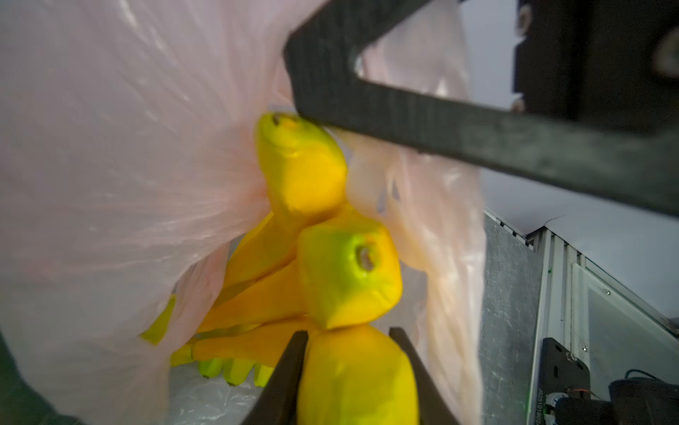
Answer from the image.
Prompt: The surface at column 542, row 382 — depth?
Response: 12.8 inches

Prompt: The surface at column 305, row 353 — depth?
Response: 3.0 inches

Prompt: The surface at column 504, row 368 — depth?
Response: 12.7 inches

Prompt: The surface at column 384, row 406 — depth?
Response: 2.1 inches

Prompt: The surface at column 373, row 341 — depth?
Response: 2.7 inches

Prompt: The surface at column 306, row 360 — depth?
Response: 3.2 inches

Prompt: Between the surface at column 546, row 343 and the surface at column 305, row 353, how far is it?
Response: 17.6 inches

